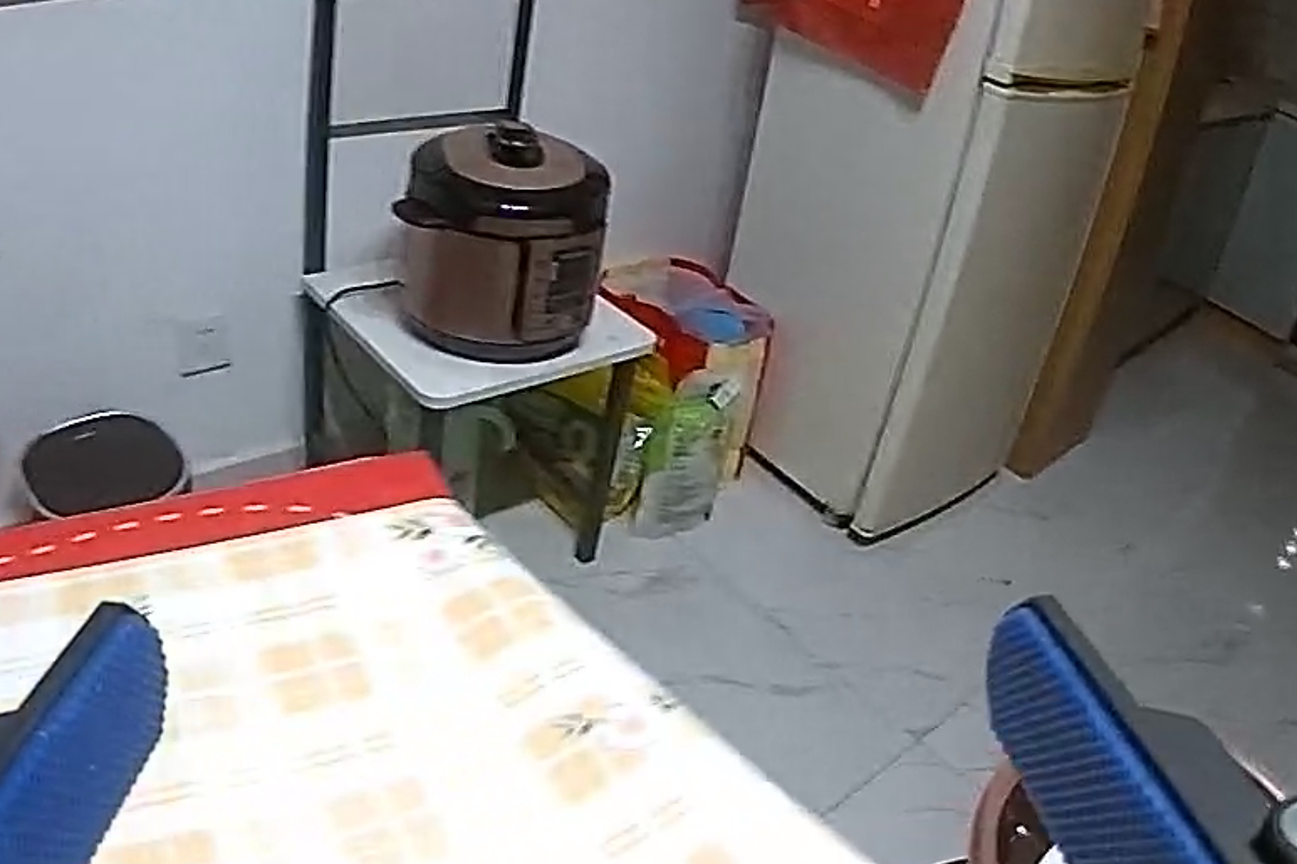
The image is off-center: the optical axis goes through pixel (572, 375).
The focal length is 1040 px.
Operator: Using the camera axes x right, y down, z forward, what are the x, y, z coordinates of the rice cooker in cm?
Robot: (-10.0, -13.7, 126.5)
